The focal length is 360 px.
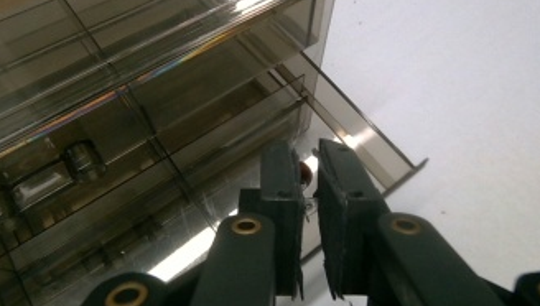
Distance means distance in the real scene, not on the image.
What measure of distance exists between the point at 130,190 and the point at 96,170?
0.042m

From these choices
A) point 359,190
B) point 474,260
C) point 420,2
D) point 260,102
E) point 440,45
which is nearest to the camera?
point 359,190

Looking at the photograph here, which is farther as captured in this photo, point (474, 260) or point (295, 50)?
point (474, 260)

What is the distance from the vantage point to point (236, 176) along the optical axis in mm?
198

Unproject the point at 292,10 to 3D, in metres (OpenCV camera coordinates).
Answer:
(0.008, -0.050, 0.125)

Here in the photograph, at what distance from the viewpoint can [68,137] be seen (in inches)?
3.97

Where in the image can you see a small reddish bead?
(303, 173)

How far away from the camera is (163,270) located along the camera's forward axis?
6.86 inches

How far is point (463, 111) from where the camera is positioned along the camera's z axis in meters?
0.229

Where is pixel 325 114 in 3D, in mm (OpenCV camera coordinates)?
(26, -18, 171)

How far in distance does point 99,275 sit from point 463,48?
0.273 metres

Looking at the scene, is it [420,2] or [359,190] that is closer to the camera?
[359,190]

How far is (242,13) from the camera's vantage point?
11.4 cm

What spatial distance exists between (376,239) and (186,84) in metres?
0.079

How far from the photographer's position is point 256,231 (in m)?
0.072

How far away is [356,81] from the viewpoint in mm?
237

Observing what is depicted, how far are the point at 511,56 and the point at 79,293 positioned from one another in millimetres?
308

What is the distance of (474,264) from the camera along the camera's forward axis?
0.182 meters
